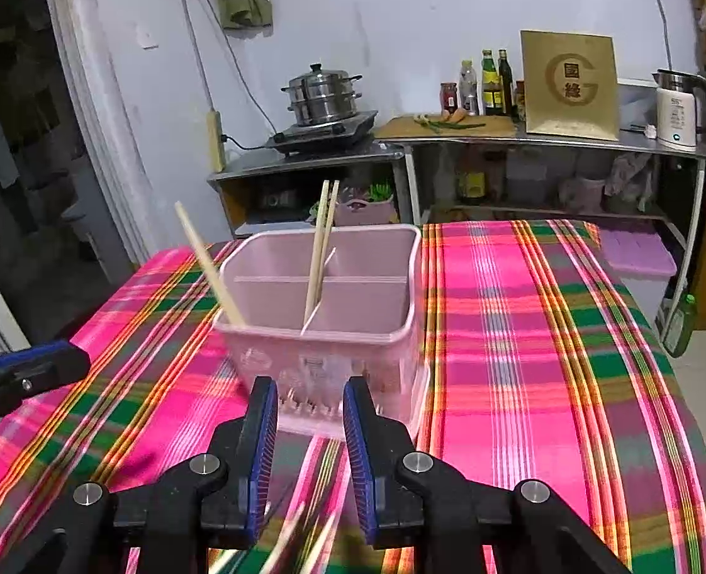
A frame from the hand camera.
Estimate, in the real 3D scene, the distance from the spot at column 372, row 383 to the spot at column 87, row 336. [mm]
477 mm
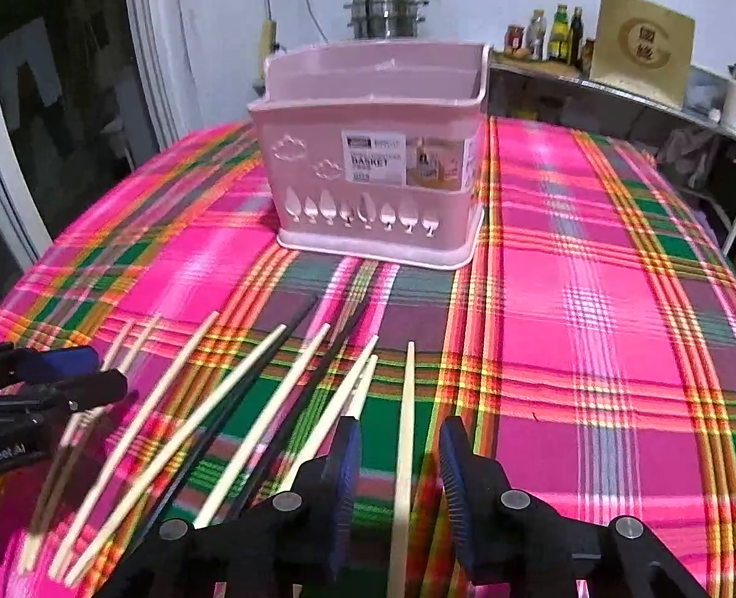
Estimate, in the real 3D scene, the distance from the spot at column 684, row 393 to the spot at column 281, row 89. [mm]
321 mm
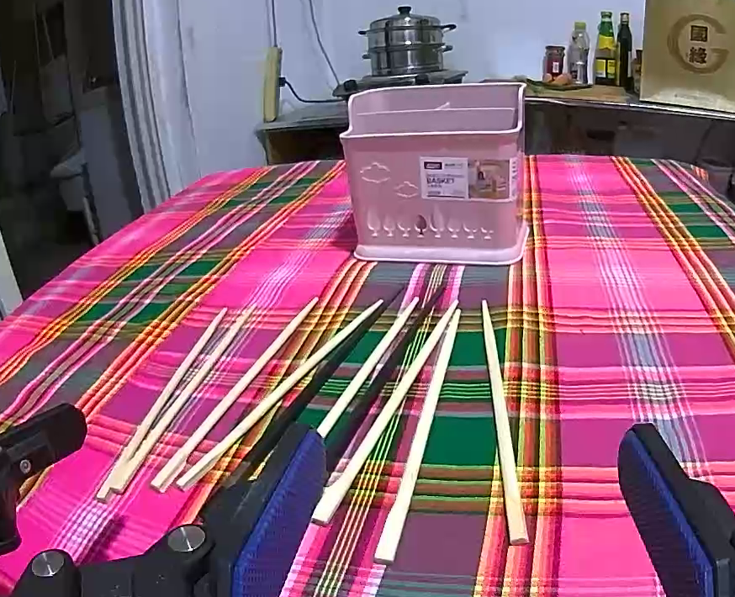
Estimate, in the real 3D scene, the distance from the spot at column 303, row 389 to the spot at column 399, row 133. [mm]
212 mm
